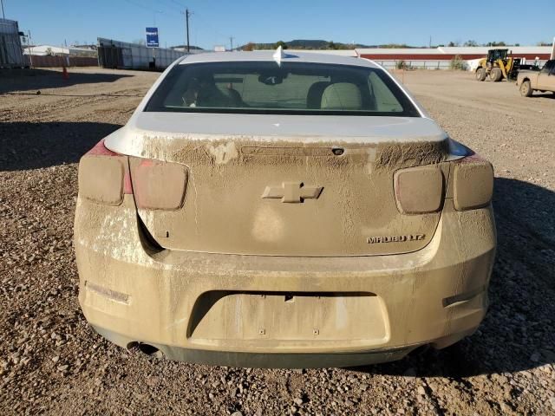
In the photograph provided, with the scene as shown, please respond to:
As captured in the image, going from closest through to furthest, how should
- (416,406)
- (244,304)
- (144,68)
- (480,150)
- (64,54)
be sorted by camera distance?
(244,304) → (416,406) → (480,150) → (144,68) → (64,54)

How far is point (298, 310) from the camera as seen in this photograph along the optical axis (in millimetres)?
1825

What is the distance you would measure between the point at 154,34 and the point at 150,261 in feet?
176

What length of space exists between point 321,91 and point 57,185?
3924mm

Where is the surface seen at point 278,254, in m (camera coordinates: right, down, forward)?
(0.01, 0.18, 1.85)

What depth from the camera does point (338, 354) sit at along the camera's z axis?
73.5 inches

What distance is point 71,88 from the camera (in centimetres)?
1991

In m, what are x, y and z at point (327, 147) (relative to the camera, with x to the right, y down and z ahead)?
(0.19, -0.23, 1.79)

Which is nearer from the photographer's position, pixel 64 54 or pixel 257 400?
pixel 257 400

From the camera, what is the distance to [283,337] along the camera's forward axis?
1823mm

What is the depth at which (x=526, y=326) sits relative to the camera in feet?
9.24

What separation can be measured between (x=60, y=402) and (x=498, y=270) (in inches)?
118

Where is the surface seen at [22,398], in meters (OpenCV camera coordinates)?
(-1.17, 0.88, 2.15)

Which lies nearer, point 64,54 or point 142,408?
point 142,408

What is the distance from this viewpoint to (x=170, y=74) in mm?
2777

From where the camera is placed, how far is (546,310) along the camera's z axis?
298cm

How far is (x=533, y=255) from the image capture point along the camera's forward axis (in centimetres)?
379

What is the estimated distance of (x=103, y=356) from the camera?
8.11 ft

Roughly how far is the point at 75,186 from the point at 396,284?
4.62m

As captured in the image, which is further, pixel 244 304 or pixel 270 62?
pixel 270 62

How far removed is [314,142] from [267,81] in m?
1.20

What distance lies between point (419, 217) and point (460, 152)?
0.40 m

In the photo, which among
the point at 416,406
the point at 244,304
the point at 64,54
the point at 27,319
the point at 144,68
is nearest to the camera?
the point at 244,304
